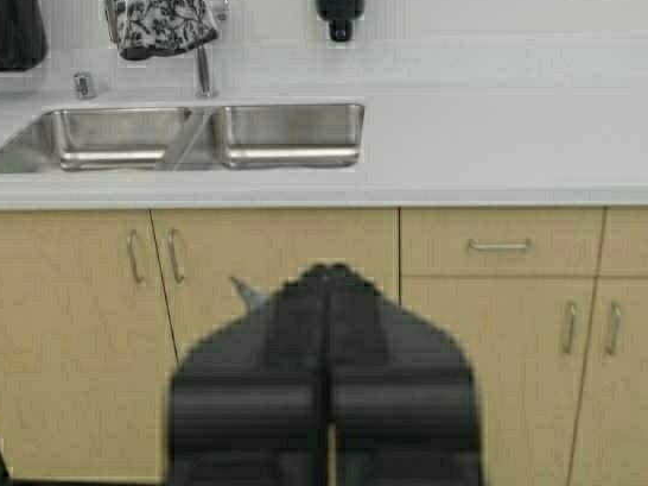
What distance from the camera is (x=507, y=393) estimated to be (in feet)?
4.578

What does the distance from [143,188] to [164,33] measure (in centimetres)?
42.1

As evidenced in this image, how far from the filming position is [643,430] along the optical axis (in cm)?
139.7

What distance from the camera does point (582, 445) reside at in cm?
143.0

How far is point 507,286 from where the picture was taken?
1.287 meters

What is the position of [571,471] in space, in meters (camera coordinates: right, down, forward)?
(0.480, 0.444, 1.464)

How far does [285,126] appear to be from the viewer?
5.367ft

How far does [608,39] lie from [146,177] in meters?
1.005

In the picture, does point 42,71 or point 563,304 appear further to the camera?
point 42,71

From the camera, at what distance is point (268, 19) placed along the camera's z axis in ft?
5.417

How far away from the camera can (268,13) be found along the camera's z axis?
1.645 metres

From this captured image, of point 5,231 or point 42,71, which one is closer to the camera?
point 5,231

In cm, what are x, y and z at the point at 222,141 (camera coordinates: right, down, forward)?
(-21.7, -21.6, 165.2)

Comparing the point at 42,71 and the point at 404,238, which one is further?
the point at 42,71

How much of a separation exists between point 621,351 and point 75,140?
47.66 inches

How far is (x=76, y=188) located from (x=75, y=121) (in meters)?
0.453

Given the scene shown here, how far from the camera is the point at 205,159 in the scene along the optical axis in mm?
1566

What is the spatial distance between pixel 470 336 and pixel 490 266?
14.6cm

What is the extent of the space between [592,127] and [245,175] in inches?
25.20

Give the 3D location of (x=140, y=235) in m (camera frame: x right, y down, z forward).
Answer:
(-0.313, -0.012, 1.324)

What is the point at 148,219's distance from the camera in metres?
1.305
